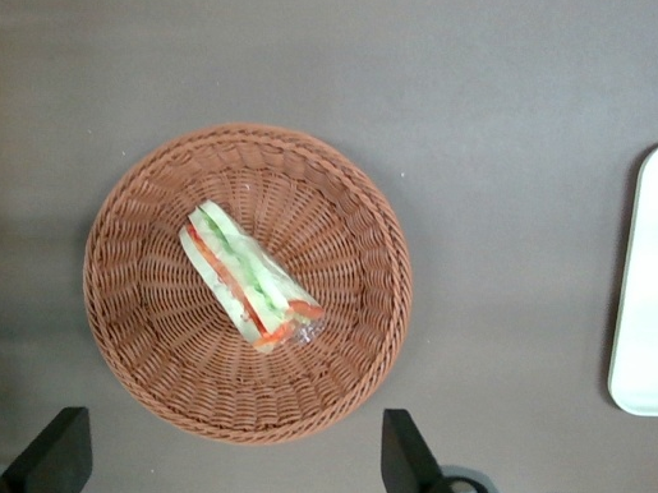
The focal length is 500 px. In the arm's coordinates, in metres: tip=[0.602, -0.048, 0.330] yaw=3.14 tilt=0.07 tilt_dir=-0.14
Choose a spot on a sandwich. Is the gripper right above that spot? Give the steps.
Sandwich: at (249, 279)
Spot straight below the gripper: (280, 277)
Gap right in the image ≈ -0.024 m
Gap up in the image ≈ 0.000 m
Image right, in the arm's axes = (cos(yaw), sin(yaw)) = (cos(3.14), sin(3.14)) = (-1.000, 0.002)
Image up, in the arm's axes = (-sin(yaw), cos(yaw)) = (-0.002, -1.000)
Move = gap right × image right + gap up × image up = -0.024 × (-1.000, 0.002) + 0.000 × (-0.002, -1.000) = (0.024, 0.000) m
Target = tip + move = (0.602, -0.048) + (0.024, 0.000) = (0.626, -0.048) m
Distance to move = √(0.024² + 0.000²) = 0.024 m
Lined up (within 0.02 m)? 0.024 ≥ 0.02, so no
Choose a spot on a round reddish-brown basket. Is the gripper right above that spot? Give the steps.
Round reddish-brown basket: at (146, 365)
Spot straight below the gripper: (280, 277)
Gap right in the image ≈ -0.136 m
Gap up in the image ≈ -0.100 m
Image right, in the arm's axes = (cos(yaw), sin(yaw)) = (cos(3.14), sin(3.14)) = (-1.000, 0.002)
Image up, in the arm's axes = (-sin(yaw), cos(yaw)) = (-0.002, -1.000)
Move = gap right × image right + gap up × image up = -0.136 × (-1.000, 0.002) + (-0.100) × (-0.002, -1.000) = (0.136, 0.100) m
Target = tip + move = (0.602, -0.048) + (0.136, 0.100) = (0.738, 0.052) m
Distance to move = √(0.136² + 0.100²) = 0.169 m
Lined up (within 0.02 m)? 0.169 ≥ 0.02, so no
